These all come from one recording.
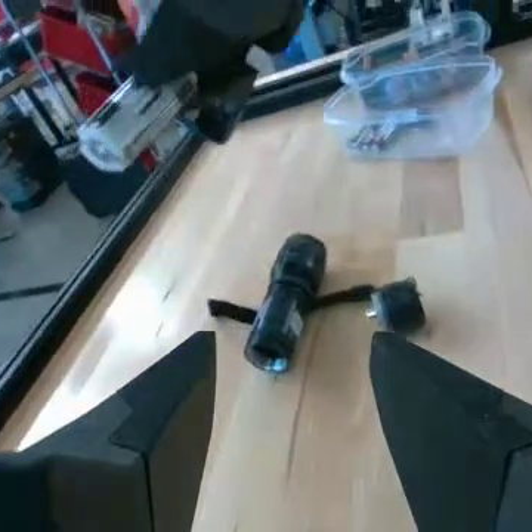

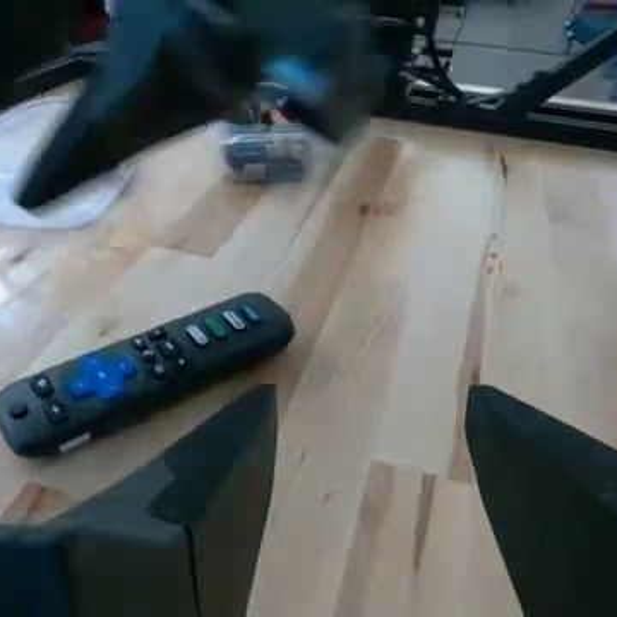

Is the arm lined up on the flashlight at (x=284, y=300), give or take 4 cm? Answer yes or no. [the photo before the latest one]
no

